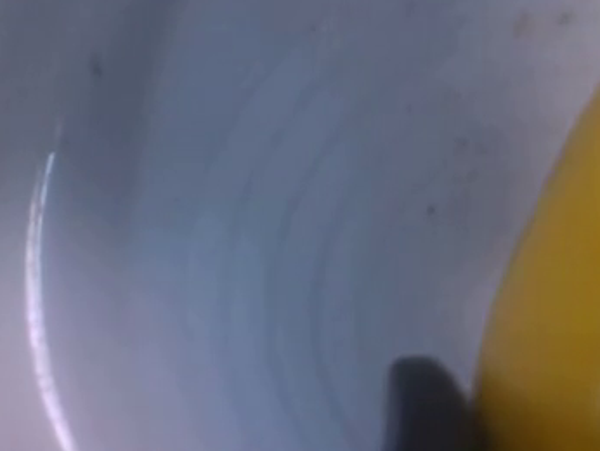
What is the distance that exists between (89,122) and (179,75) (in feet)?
0.051

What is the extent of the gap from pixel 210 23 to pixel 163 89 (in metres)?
0.012

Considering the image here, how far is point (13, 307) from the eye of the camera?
6.39 inches

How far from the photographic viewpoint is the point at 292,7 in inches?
5.86

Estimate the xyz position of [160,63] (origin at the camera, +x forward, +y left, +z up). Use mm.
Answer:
(152, 20, 24)

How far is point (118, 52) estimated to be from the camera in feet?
0.496

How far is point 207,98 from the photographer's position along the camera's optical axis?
15.3cm

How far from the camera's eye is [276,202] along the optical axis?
15.8cm

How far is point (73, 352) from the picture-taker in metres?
0.165

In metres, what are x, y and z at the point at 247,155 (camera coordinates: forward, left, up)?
(0.155, 0.008, 0.011)

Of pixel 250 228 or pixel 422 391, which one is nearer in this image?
pixel 422 391

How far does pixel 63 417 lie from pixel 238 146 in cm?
5.4

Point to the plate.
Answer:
[200,245]

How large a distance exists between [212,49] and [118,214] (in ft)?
0.096

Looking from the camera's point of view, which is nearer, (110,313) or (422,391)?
(422,391)

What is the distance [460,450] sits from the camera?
97mm

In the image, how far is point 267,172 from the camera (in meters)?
0.156

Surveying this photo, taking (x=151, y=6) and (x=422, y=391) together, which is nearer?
(x=422, y=391)
